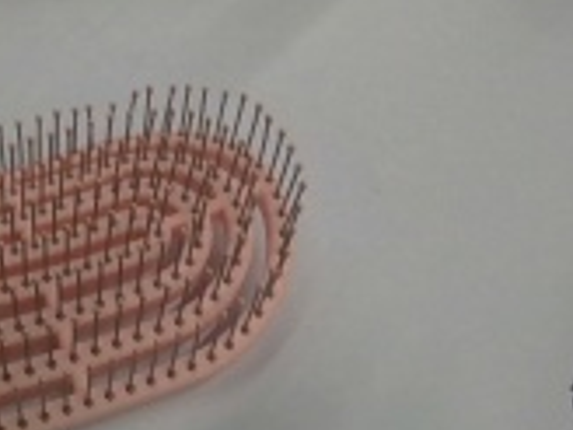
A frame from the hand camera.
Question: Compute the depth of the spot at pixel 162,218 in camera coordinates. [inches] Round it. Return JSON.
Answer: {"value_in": 7}

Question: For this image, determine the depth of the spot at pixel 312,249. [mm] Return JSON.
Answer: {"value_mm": 207}

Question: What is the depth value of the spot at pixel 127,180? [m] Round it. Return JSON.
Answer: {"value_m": 0.19}

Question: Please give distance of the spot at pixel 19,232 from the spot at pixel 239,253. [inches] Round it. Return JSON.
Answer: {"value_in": 2}

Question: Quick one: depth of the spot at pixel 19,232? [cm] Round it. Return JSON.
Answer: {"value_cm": 17}

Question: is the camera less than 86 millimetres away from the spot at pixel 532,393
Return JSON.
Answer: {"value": false}

